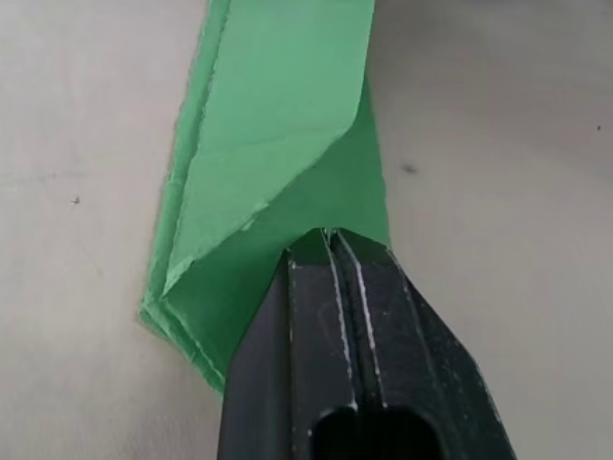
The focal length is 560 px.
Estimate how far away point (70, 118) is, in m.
0.11
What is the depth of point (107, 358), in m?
0.09
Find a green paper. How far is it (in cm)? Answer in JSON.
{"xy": [275, 161], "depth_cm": 10.8}
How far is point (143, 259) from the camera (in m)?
0.10
